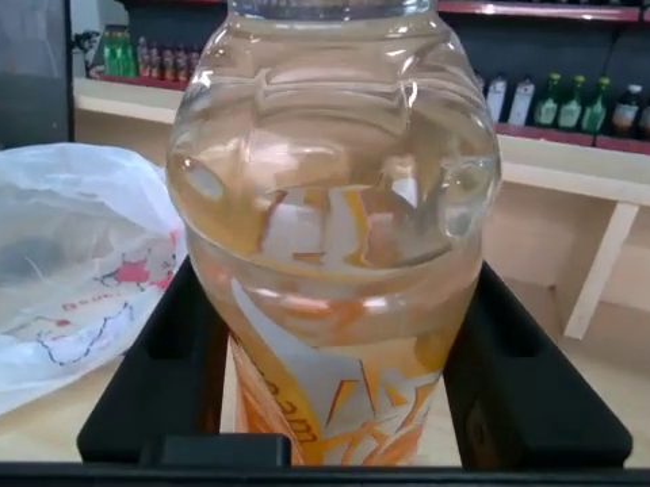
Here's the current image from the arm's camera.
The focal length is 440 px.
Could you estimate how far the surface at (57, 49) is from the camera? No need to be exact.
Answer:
About 0.59 meters
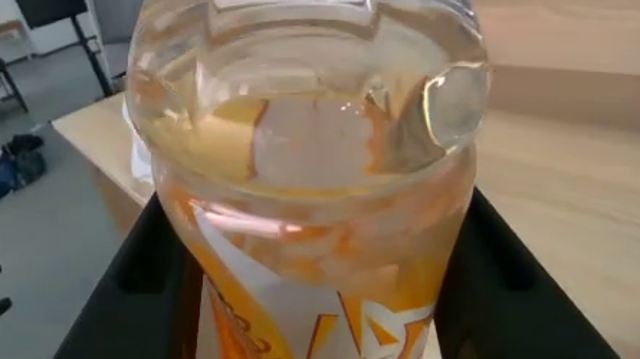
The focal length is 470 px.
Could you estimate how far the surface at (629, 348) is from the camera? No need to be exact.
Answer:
About 0.30 meters
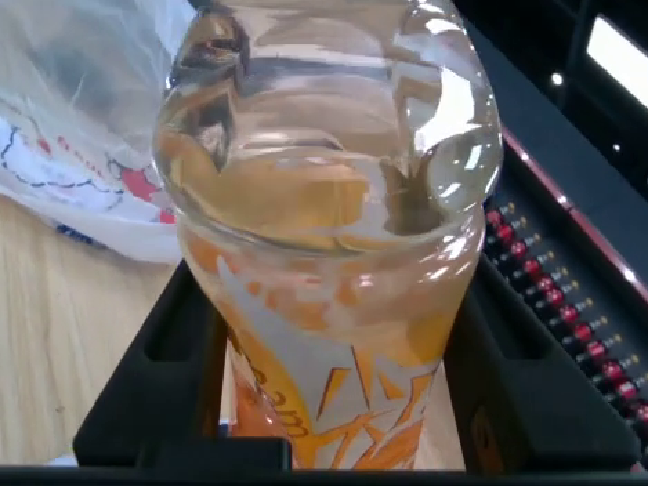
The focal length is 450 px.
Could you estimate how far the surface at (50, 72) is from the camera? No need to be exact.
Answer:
About 0.42 meters
